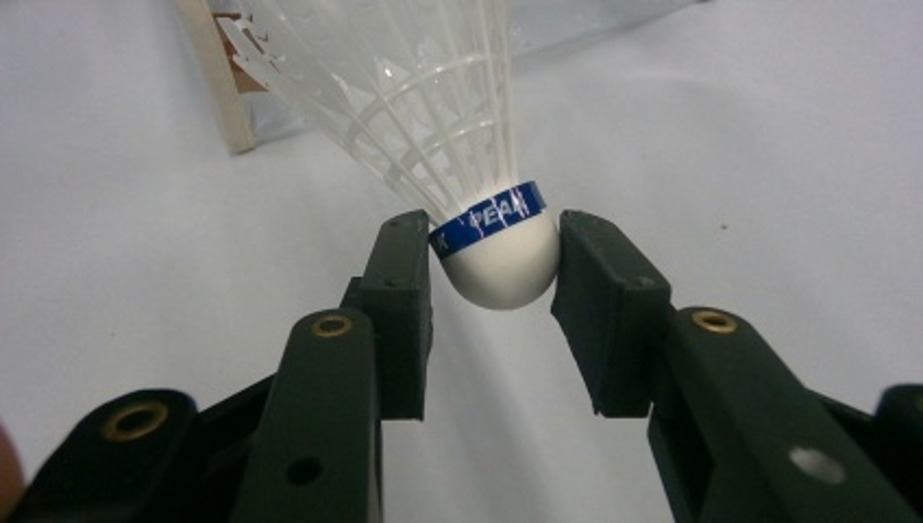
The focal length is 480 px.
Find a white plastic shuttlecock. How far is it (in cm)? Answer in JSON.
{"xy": [388, 68], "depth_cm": 9.6}
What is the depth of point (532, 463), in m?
0.150
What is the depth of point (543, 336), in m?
0.168
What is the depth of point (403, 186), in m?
0.102
